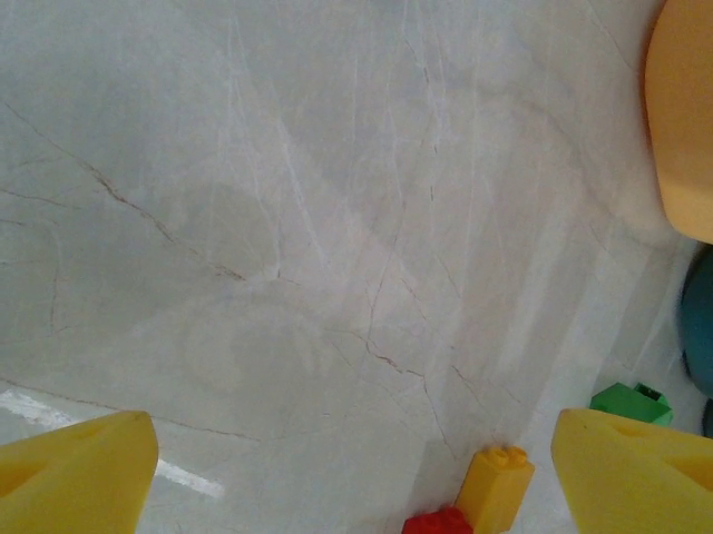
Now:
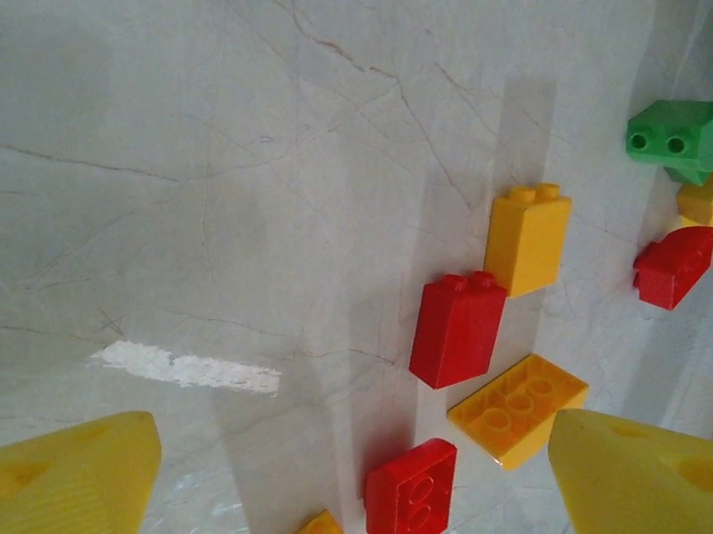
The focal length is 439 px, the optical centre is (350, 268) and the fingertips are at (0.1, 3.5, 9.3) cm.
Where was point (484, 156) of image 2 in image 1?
[474, 423]
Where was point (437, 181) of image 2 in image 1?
[435, 441]
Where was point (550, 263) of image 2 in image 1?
[511, 512]
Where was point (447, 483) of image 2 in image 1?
out of view
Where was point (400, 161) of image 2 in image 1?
[411, 428]
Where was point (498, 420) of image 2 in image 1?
out of view
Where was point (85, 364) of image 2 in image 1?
out of view
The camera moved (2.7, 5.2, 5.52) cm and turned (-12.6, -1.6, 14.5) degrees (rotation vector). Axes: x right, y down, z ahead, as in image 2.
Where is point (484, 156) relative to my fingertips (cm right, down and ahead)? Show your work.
In image 1: (474, 423)
Lens distortion: small
Corrected for the turn = (474, 423) rotated by (12.6, 1.6, -14.5) degrees = (504, 287)
Parallax in y = 287 - 156 = 131 px
Pixels from centre = 287 - 268 = 19 px
Depth = (focal length * move down - pixels from centre * move ahead) / parallax = (439 * 5.2 - 19 * 5.52) / 131 = (2282.8 - 104.88) / 131 = 2177.92 / 131 = 16.6 cm
Right of the camera = (x - centre x) * depth / focal length = (484 - 350) * 16.6 / 439 = 5.1 cm
Down from the camera = (y - centre y) * depth / focal length = (156 - 268) * 16.6 / 439 = -4.2 cm
From the fingertips = (right, down, depth) - fingertips = (5.1, -4.2, 16.6) - (0.1, 3.5, 9.3) = (5.0, -7.7, 7.3) cm
Between the fingers? no
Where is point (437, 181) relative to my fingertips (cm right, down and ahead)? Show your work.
In image 1: (435, 441)
Lens distortion: small
Corrected for the turn = (435, 441) rotated by (12.6, 1.6, -14.5) degrees = (470, 312)
Parallax in y = 312 - 181 = 131 px
Pixels from centre = 312 - 268 = 44 px
Depth = (focal length * move down - pixels from centre * move ahead) / parallax = (439 * 5.2 - 44 * 5.52) / 131 = (2282.8 - 242.88) / 131 = 2039.92 / 131 = 15.6 cm
Right of the camera = (x - centre x) * depth / focal length = (437 - 350) * 15.6 / 439 = 3.1 cm
Down from the camera = (y - centre y) * depth / focal length = (181 - 268) * 15.6 / 439 = -3.1 cm
From the fingertips = (right, down, depth) - fingertips = (3.1, -3.1, 15.6) - (0.1, 3.5, 9.3) = (3.0, -6.6, 6.3) cm
Between the fingers? no
